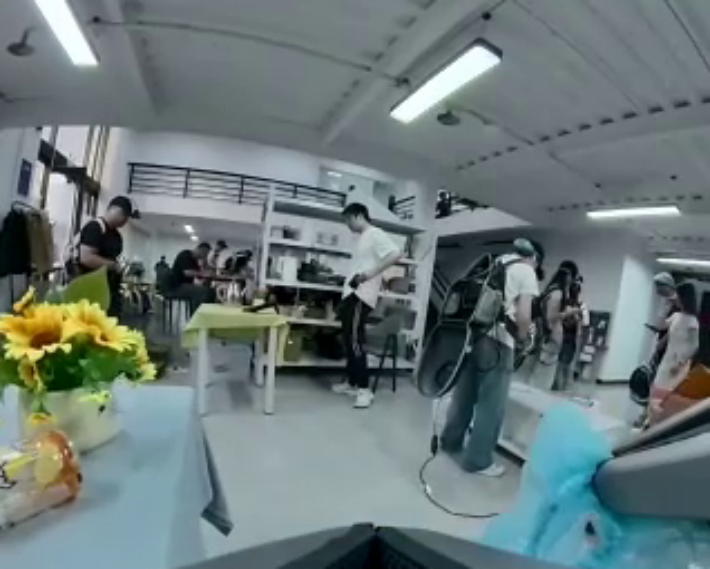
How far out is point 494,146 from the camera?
3797mm

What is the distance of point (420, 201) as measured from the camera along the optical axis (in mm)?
4526

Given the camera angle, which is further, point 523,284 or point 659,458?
point 523,284

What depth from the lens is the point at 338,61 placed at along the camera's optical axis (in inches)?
101.85

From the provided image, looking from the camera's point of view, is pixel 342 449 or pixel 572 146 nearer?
pixel 342 449

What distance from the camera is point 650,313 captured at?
16.505 ft

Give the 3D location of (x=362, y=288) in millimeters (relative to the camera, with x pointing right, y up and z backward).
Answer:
(68, -36, -2977)

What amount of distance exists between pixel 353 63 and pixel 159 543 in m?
3.21

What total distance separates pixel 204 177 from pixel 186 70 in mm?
2807

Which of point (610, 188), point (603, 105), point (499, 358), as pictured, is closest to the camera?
point (499, 358)

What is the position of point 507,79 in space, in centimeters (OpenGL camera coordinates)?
(118.5, 169.9, -247.3)

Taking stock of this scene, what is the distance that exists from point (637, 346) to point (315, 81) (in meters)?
6.50

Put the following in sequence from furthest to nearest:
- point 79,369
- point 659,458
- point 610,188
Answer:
point 610,188, point 79,369, point 659,458

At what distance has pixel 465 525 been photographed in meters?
1.23

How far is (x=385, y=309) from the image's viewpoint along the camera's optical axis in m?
4.00

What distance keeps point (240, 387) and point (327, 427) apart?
110.7cm

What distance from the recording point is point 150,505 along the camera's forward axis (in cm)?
23.5

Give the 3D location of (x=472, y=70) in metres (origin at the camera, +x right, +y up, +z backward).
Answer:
(0.721, 1.401, -2.004)

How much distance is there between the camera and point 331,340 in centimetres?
386.7

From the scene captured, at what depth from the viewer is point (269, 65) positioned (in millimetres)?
2807

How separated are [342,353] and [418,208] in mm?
2186

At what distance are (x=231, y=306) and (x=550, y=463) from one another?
267.3cm

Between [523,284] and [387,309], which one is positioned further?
[387,309]
